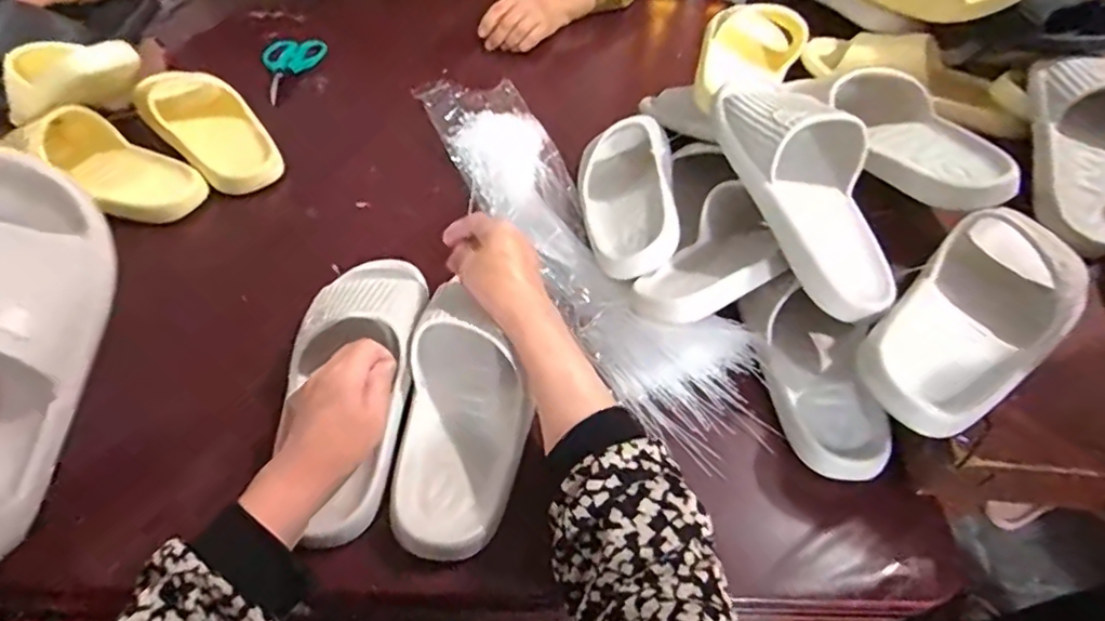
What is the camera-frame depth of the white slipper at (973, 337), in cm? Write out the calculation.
Edge pixels: (1051, 232), (895, 419)
Real size across the view ≈ 19.3 cm
Apparent size = √((1051 − 895)² + (419 − 232)²) = 244 px
Focal length ≈ 620 px
Distance = focal length × real size ÷ apparent size = 620 × 19.3 ÷ 244 = 49.0 cm
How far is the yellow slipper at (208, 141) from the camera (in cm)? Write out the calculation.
Edge pixels: (156, 74), (271, 184)
Real size across the view ≈ 19.1 cm
Apparent size = √((271 − 156)² + (184 − 74)²) = 159 px
Distance = focal length × real size ÷ apparent size = 620 × 19.1 ÷ 159 = 74.5 cm
